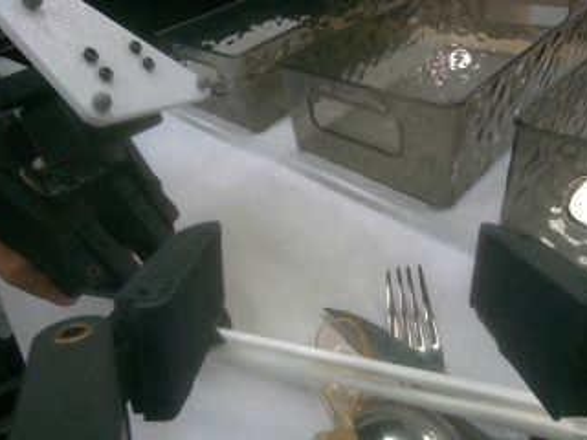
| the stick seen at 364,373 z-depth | 7 inches |
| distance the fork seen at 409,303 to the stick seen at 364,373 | 2 inches |
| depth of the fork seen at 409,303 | 8 inches |
